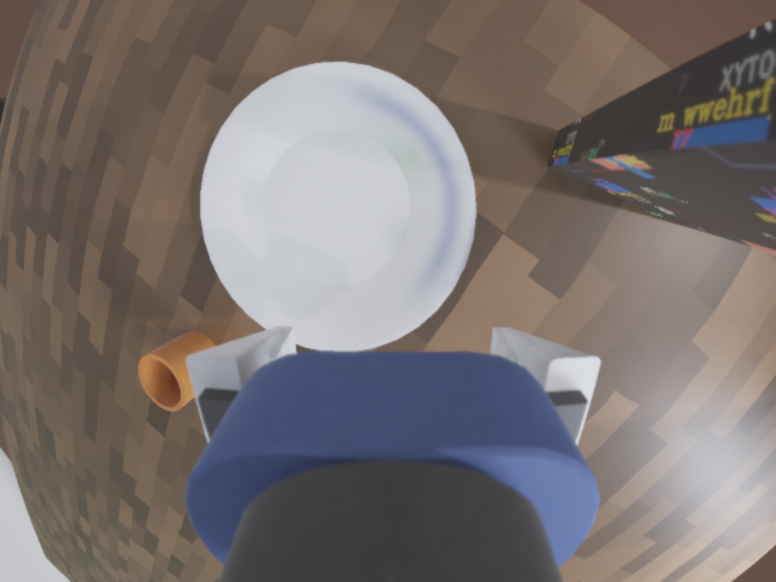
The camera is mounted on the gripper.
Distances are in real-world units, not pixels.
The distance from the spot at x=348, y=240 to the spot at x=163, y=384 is 174 millimetres.
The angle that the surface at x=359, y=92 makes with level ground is 30 deg.
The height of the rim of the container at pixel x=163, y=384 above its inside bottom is 45 millimetres.
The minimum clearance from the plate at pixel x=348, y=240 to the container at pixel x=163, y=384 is 57 millimetres.
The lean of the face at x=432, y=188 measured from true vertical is 61 deg.
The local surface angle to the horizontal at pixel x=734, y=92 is 90 deg.
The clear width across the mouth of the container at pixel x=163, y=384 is 37 millimetres.
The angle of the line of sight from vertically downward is 20 deg.
